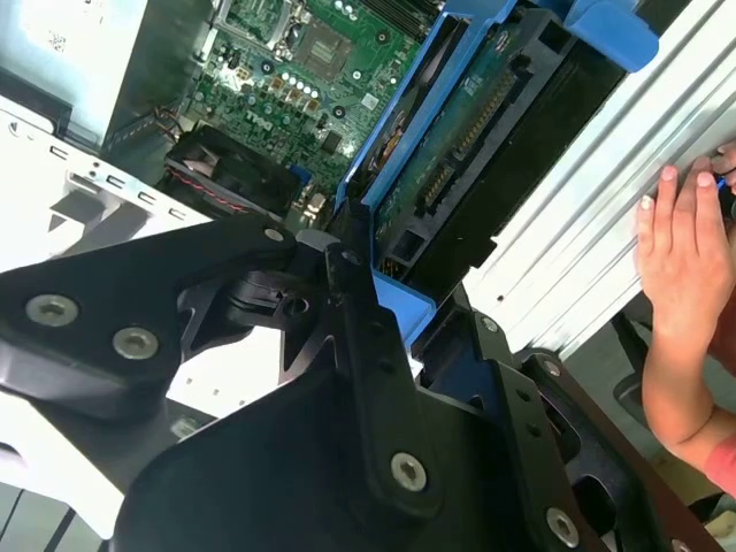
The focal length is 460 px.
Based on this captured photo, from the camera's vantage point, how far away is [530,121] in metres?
0.110

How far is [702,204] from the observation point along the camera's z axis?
0.442 metres

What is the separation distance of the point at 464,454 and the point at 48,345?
0.226 ft

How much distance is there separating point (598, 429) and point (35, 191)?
58.0 centimetres

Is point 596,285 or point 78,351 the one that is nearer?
point 78,351

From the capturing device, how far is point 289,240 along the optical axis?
115 mm

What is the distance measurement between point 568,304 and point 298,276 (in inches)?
20.43

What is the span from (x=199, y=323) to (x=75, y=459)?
0.130ft

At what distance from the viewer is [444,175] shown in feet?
0.400

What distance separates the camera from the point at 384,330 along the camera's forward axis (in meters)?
0.093

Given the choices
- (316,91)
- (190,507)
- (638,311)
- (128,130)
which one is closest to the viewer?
(190,507)

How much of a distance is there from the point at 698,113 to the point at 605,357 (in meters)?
1.386

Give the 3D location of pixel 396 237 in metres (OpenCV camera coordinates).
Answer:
(0.009, -0.010, 0.132)

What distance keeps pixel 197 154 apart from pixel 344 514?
0.331 m

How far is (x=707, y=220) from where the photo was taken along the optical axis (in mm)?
444

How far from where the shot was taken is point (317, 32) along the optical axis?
394mm

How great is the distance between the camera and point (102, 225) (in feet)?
1.472

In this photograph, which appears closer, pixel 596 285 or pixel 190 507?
pixel 190 507

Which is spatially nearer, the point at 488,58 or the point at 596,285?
the point at 488,58

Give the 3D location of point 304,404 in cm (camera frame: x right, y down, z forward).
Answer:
(-1.1, 2.3, 7.8)

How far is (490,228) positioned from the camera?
12.6cm

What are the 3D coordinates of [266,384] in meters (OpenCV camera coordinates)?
(-0.141, 0.157, 0.640)

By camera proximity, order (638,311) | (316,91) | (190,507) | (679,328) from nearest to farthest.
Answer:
1. (190,507)
2. (316,91)
3. (679,328)
4. (638,311)
